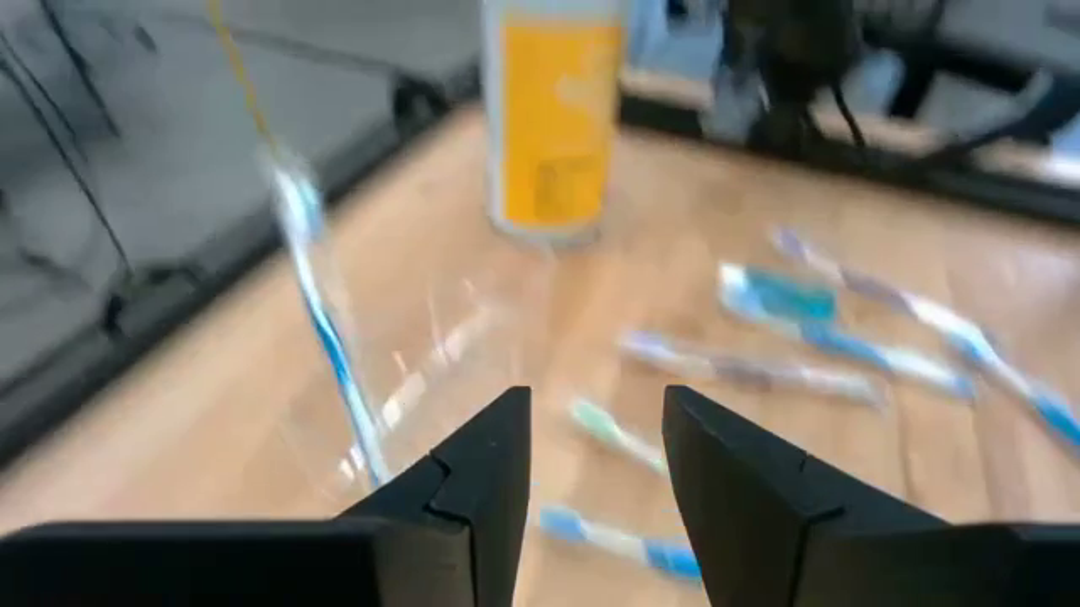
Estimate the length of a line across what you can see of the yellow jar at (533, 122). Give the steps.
True size: about 9.9 cm
Edge pixels: (488, 122), (616, 122)
Size in pixels = 616 - 488 = 128 px
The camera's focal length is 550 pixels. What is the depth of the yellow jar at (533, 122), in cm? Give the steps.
Depth = focal length * true size / size in pixels = 550 * 9.9 / 128 = 42.5 cm
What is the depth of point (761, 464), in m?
0.072
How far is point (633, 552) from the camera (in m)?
0.292
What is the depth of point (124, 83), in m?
2.574
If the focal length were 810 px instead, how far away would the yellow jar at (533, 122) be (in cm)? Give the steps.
Depth = focal length * true size / size in pixels = 810 * 9.9 / 128 = 62.6 cm
